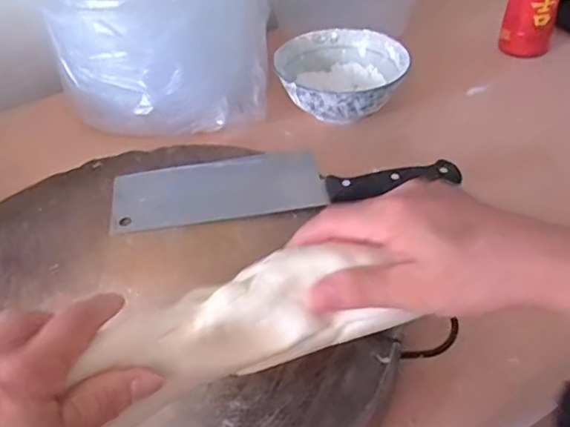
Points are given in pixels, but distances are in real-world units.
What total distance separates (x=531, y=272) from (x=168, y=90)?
42.7 centimetres

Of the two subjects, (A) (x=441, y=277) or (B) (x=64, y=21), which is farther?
(B) (x=64, y=21)

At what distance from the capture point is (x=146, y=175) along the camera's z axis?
51.9 centimetres

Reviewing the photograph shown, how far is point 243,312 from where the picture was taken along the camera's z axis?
282mm

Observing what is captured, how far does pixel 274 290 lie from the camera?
0.936 feet

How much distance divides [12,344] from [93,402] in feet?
0.14

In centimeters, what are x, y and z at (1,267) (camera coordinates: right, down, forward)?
(-21.9, 4.2, 44.7)

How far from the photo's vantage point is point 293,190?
49.2 cm

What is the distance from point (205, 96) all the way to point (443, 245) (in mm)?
421

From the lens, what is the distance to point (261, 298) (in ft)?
0.93

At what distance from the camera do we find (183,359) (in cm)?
27.6

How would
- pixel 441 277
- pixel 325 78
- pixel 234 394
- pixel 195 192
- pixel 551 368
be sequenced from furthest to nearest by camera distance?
pixel 325 78 > pixel 195 192 > pixel 551 368 > pixel 234 394 > pixel 441 277

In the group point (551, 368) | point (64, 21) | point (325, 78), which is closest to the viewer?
point (551, 368)

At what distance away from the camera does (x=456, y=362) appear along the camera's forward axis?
0.40m

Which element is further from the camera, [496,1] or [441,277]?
[496,1]

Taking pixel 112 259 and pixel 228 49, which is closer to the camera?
pixel 112 259

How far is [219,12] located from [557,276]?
1.512 ft

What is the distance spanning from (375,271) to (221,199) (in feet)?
0.77

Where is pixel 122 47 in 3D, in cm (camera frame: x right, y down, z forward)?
(-16.0, -16.5, 56.9)

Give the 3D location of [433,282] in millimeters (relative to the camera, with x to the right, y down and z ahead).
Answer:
(72, 33, 277)

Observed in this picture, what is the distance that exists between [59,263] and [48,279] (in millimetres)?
17

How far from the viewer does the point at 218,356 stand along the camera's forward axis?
281 millimetres

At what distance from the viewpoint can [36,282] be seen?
0.43 metres
